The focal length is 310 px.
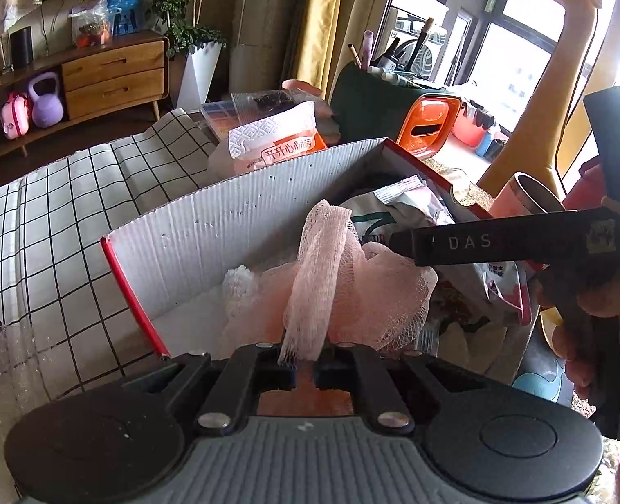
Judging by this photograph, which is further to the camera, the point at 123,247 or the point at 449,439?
the point at 123,247

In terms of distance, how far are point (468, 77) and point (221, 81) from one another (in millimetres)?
2205

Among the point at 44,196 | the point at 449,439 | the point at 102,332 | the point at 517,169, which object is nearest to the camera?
the point at 449,439

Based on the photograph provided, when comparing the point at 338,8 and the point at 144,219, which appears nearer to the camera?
the point at 144,219

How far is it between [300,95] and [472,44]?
2.676 m

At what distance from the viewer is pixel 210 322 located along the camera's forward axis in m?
0.242

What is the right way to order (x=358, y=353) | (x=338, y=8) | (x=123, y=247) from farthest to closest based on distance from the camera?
(x=338, y=8) → (x=123, y=247) → (x=358, y=353)

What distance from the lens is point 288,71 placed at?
1414 millimetres

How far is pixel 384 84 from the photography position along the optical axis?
37.3 cm

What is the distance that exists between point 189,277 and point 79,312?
0.384ft

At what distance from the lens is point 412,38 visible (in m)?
1.478

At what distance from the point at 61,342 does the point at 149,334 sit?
0.537ft

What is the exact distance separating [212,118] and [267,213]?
24.3cm

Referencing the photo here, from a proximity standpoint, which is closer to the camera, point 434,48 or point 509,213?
point 509,213

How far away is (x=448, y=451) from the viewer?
46 mm

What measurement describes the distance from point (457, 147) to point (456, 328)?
7.795 feet

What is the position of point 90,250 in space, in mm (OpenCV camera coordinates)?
(-227, -2, 258)

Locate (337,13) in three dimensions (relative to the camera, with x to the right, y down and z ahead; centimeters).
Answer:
(14.0, -117.9, 117.1)

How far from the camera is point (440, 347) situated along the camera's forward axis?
0.192 meters

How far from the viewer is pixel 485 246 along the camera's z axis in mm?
129

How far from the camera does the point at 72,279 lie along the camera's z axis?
0.232m

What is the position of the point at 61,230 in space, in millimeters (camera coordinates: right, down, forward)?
(-285, -26, 266)

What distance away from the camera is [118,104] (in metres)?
1.132
